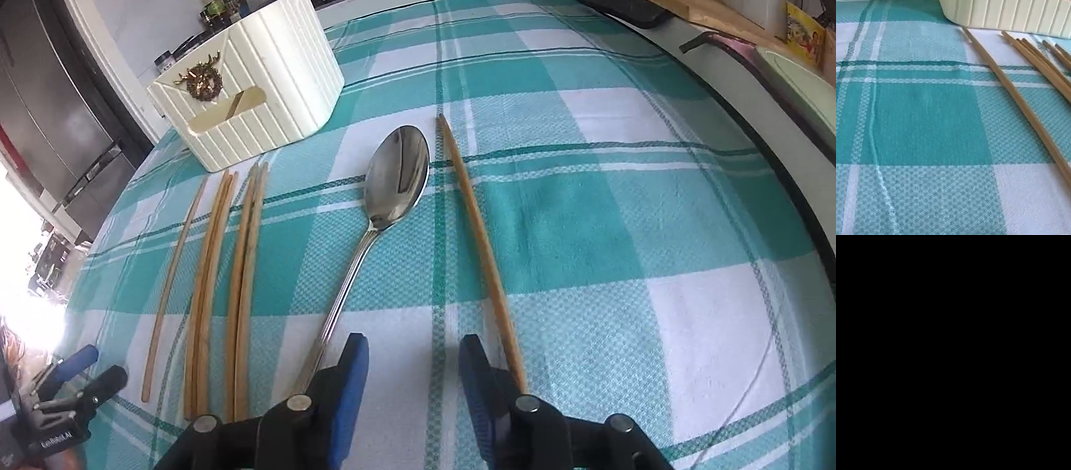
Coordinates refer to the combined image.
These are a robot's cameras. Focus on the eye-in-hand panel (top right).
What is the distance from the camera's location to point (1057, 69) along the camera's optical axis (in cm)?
22.2

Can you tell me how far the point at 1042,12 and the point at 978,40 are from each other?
7.9 cm

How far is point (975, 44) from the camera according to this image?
0.240 m

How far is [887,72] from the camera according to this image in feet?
0.651

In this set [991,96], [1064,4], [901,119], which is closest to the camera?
[901,119]

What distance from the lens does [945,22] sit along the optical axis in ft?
0.887

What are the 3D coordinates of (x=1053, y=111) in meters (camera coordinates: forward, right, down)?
(0.190, 0.073, -0.006)

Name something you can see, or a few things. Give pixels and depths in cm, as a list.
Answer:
- teal checked tablecloth (872, 151): 14.5 cm

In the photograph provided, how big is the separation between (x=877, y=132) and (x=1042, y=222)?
105 mm

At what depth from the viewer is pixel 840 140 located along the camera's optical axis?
0.486ft

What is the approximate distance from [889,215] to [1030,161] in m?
0.086

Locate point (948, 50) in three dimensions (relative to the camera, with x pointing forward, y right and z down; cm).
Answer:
(22.8, -0.3, -5.7)

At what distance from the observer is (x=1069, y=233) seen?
12.3 centimetres

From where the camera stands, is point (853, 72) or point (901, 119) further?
point (853, 72)

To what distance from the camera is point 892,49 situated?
0.730 feet

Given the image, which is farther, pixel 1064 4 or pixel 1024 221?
pixel 1064 4

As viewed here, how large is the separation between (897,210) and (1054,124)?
0.392ft

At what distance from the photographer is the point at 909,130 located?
0.160m
